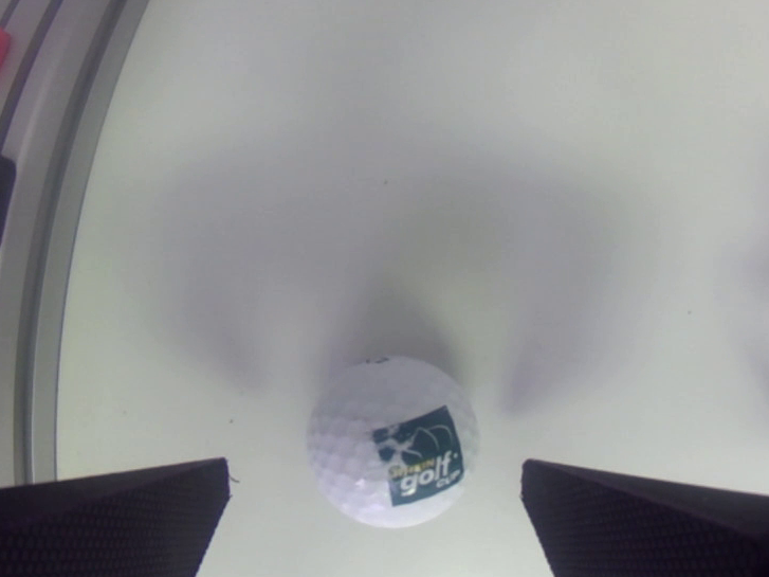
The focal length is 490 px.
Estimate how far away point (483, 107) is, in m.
0.146
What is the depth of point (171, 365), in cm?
15.2
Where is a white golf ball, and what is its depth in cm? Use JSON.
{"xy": [392, 435], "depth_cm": 10.1}
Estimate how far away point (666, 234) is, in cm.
13.8
